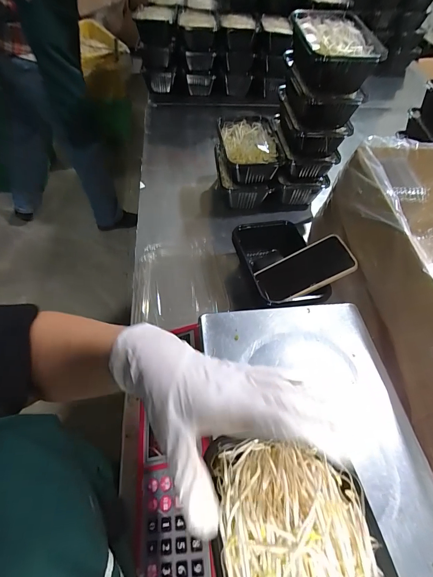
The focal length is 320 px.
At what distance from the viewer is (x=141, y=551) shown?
32.4 cm

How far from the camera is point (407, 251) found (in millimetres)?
389

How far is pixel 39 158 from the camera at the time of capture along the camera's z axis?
64.29 inches

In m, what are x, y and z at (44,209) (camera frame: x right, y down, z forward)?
(-0.950, -0.438, 1.746)

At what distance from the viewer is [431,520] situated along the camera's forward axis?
301 millimetres

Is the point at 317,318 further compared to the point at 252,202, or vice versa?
the point at 252,202

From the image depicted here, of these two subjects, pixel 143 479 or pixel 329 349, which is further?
pixel 329 349

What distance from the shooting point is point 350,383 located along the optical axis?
1.232ft

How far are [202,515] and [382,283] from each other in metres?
0.364

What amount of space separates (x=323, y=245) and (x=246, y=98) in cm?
76.1

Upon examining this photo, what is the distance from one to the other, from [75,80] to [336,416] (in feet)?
4.757

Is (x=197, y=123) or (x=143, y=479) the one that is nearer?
(x=143, y=479)

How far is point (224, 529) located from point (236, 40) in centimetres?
109.2

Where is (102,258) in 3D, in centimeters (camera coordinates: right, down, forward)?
(-64.3, -17.1, 178.2)

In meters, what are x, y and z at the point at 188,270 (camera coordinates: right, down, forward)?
(-0.056, -0.036, 0.634)

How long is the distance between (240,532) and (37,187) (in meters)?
1.947

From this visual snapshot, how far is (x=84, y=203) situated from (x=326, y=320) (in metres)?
1.608

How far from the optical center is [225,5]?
95.8 centimetres

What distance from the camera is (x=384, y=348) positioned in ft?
1.535

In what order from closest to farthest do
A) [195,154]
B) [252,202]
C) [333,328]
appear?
[333,328]
[252,202]
[195,154]

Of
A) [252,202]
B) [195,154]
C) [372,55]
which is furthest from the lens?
[195,154]

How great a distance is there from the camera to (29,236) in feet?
5.995

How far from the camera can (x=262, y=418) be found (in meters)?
0.213
